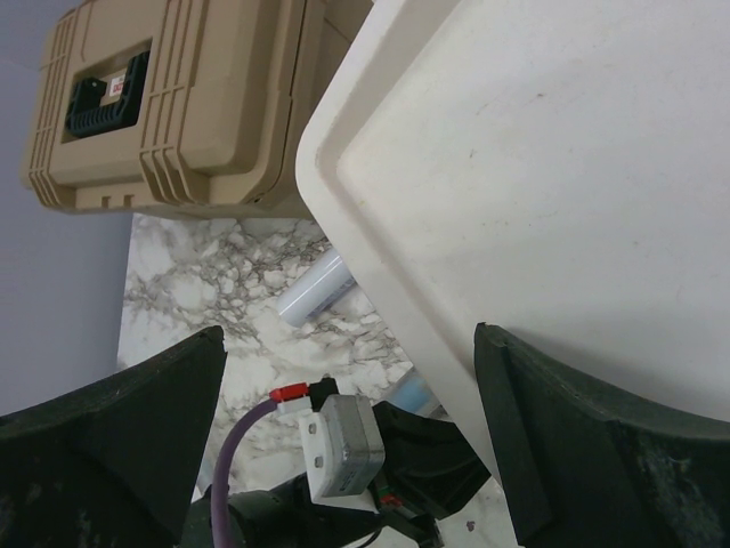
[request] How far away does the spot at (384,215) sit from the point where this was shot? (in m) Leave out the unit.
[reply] 0.18
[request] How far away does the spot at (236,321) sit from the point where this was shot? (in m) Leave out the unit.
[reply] 0.60
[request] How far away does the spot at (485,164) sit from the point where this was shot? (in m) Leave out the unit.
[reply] 0.16
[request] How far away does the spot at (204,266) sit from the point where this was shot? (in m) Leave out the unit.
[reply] 0.66
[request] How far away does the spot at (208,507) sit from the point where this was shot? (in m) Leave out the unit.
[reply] 0.24
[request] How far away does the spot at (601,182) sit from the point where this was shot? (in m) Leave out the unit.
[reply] 0.14
